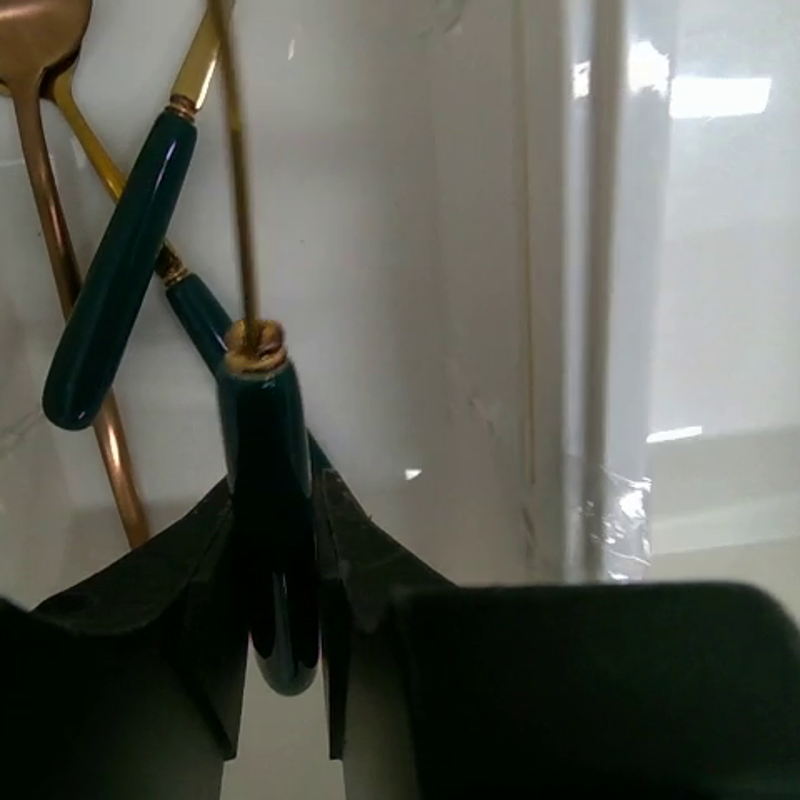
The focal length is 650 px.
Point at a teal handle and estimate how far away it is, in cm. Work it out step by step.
Position in the image: (104, 317)
Opposite edges: (62, 428), (177, 113)
Span in pixels = sqrt((177 - 62)^2 + (428 - 113)^2) = 335 px
Actual span: about 8.2 cm
Depth = focal length * actual span / span in pixels = 650 * 8.2 / 335 = 15.9 cm
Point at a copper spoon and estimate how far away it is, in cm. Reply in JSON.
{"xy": [14, 42], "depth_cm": 14.8}
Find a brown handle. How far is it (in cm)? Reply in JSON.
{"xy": [29, 117], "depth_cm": 16.1}
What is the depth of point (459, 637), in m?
0.034
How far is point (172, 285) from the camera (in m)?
0.174
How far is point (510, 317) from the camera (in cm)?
12.1
